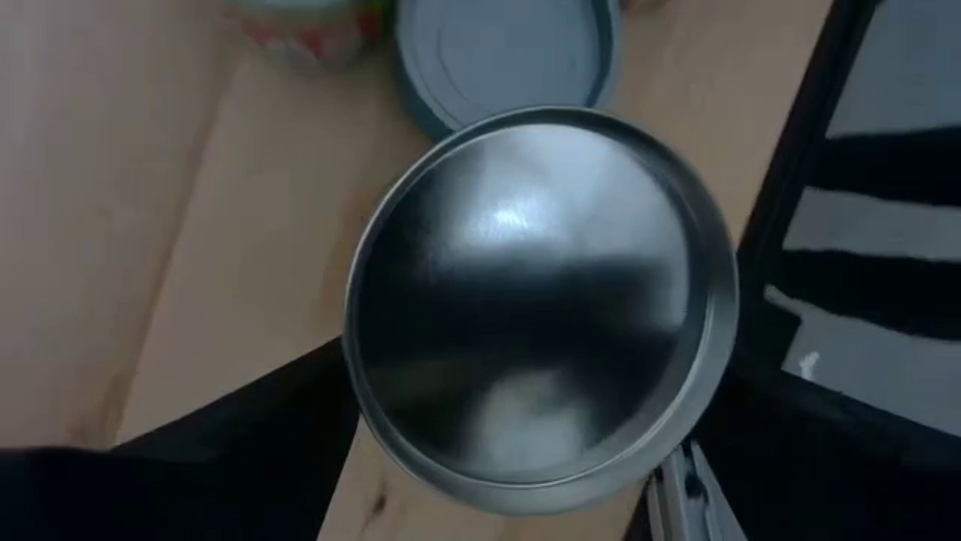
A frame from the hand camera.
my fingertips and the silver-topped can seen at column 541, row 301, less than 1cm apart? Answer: No.
